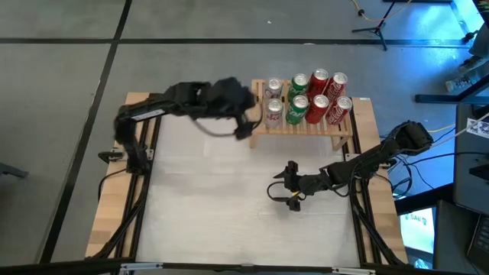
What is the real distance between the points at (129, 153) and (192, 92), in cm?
40.8
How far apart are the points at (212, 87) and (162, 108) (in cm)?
13.6
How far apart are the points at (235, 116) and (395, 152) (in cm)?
45.8
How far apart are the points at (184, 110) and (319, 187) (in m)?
0.475
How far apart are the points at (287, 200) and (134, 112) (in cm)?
57.9
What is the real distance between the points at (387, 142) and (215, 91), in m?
0.507
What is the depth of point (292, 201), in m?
0.852
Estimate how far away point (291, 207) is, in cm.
84.6
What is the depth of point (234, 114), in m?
0.669
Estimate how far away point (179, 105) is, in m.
0.560
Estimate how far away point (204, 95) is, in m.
0.578
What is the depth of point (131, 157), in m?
0.874
